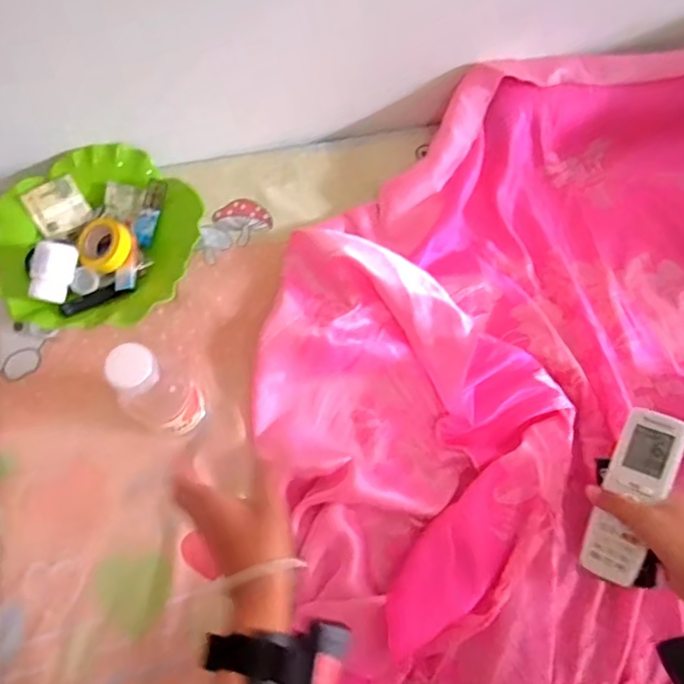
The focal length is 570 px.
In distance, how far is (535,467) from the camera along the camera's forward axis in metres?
0.593

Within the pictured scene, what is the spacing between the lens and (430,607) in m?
0.579

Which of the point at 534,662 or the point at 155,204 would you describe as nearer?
the point at 534,662

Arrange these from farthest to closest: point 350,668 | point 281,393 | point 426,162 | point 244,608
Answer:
point 426,162
point 281,393
point 350,668
point 244,608

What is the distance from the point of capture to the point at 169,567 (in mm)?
581

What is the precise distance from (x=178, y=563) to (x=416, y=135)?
2.016 ft

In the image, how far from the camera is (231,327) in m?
0.662

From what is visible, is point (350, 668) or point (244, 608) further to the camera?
point (350, 668)

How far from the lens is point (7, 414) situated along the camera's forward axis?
620 millimetres

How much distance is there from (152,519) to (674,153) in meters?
0.813

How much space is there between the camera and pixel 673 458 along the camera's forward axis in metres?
0.537

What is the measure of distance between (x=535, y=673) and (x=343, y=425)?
30.8 centimetres

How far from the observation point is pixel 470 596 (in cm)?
58.0

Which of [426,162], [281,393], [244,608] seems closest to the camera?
[244,608]

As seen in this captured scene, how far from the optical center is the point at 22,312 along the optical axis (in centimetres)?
59.7

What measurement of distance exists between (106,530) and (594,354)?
0.575m

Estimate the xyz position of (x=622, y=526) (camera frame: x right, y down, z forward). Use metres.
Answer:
(0.261, 0.171, 0.540)

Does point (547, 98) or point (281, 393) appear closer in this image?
point (281, 393)

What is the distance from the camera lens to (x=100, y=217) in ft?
2.211

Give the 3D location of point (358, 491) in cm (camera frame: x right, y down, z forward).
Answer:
(1.6, 15.2, 58.0)

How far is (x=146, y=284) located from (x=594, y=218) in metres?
0.571

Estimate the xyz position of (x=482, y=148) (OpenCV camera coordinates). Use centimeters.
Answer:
(17.6, -24.4, 70.9)

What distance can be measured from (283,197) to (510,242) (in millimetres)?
295
